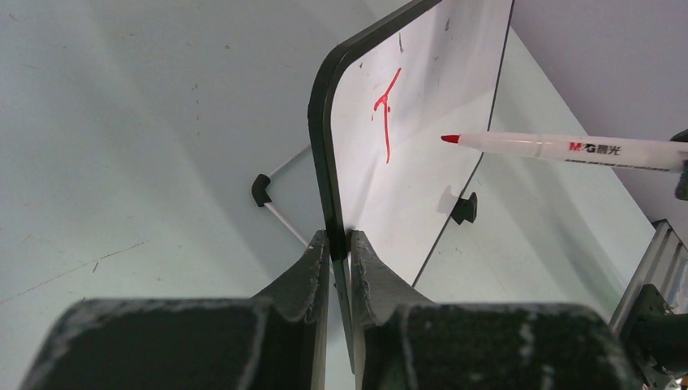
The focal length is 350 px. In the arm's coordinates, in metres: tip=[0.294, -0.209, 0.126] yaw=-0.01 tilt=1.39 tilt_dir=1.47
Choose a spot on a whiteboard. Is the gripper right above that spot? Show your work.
Whiteboard: pixel (422, 106)
Going straight down, the gripper lands at: (265, 296)
Gap right in the picture ≈ 0.037 m
Gap up in the picture ≈ 0.075 m
Picture right, in the arm's axes = (cos(yaw), sin(yaw)) = (cos(-0.01), sin(-0.01)) = (1.000, -0.010)
Picture up, in the arm's axes = (-sin(yaw), cos(yaw)) = (0.010, 1.000)
Move = gap right × picture right + gap up × picture up = 0.037 × (1.000, -0.010) + 0.075 × (0.010, 1.000) = (0.038, 0.075) m
New position = tip + move = (0.294, -0.209) + (0.038, 0.075) = (0.332, -0.134) m
Length of the move = √(0.038² + 0.075²) = 0.084 m
Lined up (within 0.02 m)? 0.084 ≥ 0.02, so no
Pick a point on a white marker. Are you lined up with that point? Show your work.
White marker: pixel (568, 149)
Going straight down, the gripper lands at: (265, 296)
Gap right in the picture ≈ 0.053 m
Gap up in the picture ≈ 0.018 m
Picture right, in the arm's axes = (cos(yaw), sin(yaw)) = (cos(-0.01), sin(-0.01)) = (1.000, -0.010)
Picture up, in the arm's axes = (-sin(yaw), cos(yaw)) = (0.010, 1.000)
Move = gap right × picture right + gap up × picture up = 0.053 × (1.000, -0.010) + 0.018 × (0.010, 1.000) = (0.053, 0.017) m
New position = tip + move = (0.294, -0.209) + (0.053, 0.017) = (0.347, -0.192) m
Length of the move = √(0.053² + 0.017²) = 0.056 m
Lined up (within 0.02 m)? 0.056 ≥ 0.02, so no
